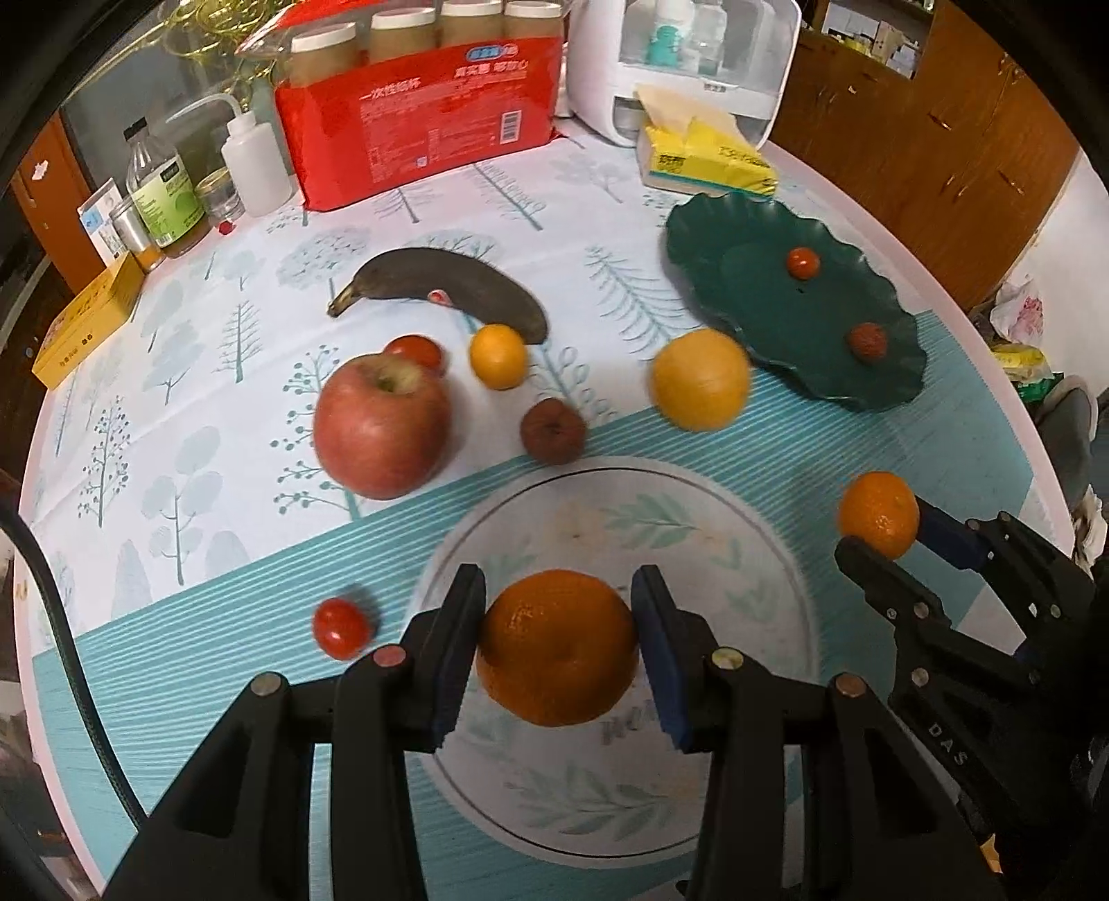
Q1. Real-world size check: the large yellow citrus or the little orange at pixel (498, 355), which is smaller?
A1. the little orange

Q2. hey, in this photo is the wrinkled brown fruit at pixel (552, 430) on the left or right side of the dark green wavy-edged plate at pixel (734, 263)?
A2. left

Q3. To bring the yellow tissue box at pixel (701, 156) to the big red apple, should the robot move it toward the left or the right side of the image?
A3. left

